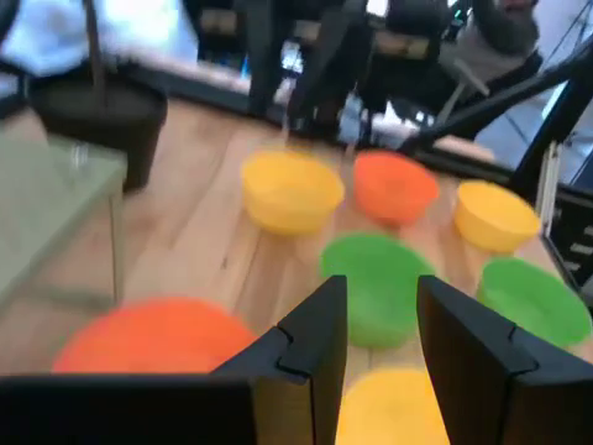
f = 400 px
how much further does the gripper need to advance to be level with the yellow mini bowl at 292,186
Around 39.5 centimetres forward.
Determine whether the green bowl at 383,267 is within 24 centimetres of the end-effector fingertips.
nope
Which way to the yellow mini bowl at 292,186 from the tool tip, left or right?
Easy: left.
Operator question: is the orange bowl at 399,202 on the right of the gripper?
yep
